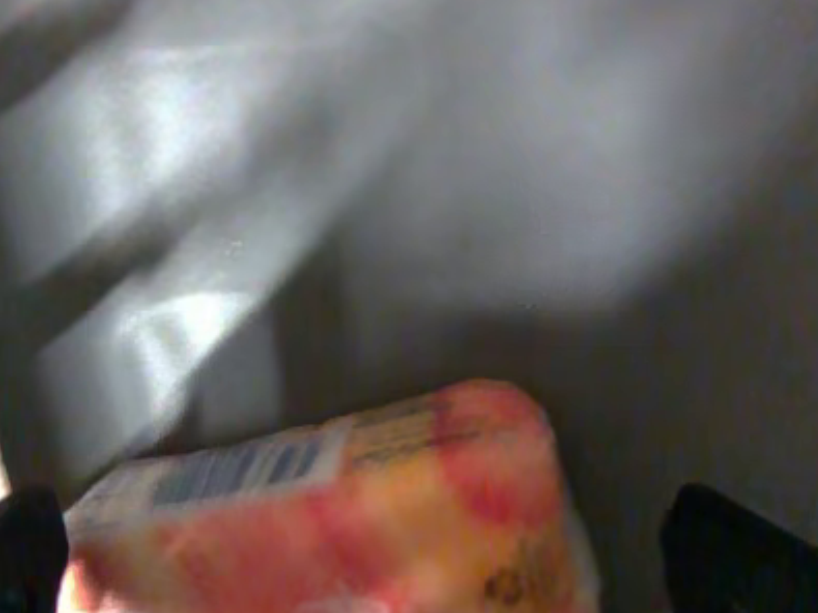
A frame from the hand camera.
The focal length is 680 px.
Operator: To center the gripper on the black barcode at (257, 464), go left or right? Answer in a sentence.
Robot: Horizontally, the black barcode at (257, 464) is offset from the gripper to the left.
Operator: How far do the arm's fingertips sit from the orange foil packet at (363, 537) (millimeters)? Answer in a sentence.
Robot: The straight-line distance between the gripper tips and the orange foil packet at (363, 537) is 10 mm.
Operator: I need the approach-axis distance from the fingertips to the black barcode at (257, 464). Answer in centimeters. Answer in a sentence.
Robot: Depth-wise, along the approach, the black barcode at (257, 464) lies in front of the fingers by 0.7 cm.
